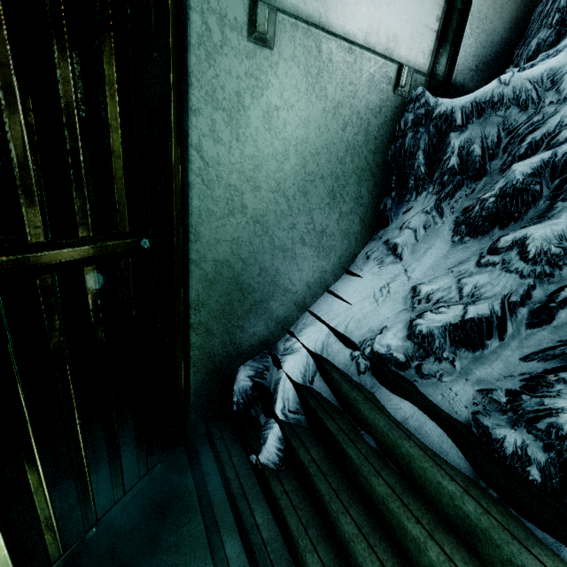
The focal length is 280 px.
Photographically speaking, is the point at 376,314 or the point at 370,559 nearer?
the point at 370,559

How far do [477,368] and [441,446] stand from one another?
14.7 inches

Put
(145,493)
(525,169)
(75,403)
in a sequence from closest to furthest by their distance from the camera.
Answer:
(75,403), (525,169), (145,493)

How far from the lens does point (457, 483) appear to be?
1.12 m

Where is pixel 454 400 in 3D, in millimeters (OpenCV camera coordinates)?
(764, 526, 1271)

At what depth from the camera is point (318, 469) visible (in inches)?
56.4

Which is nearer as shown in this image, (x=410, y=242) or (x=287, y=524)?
(x=287, y=524)

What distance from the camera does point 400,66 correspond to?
1.78 metres

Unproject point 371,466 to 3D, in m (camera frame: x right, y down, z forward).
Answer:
(0.41, 0.85, 1.31)

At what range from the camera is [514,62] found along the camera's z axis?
2201 mm

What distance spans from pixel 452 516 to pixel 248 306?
1394 millimetres

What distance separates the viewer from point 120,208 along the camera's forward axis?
1158 millimetres

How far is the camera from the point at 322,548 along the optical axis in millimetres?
1245

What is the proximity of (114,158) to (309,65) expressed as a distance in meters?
1.13

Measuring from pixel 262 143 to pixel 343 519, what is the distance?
185 centimetres

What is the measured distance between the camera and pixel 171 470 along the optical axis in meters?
1.84

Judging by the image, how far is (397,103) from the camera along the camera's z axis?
1.87 m

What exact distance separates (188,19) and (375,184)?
1.40 metres

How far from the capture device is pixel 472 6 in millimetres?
1874

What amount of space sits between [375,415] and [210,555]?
44.0 inches

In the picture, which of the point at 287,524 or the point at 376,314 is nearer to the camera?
the point at 287,524

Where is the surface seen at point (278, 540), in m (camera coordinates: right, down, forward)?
(-0.02, 1.25, 1.38)

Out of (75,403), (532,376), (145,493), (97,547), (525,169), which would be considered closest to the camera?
(532,376)
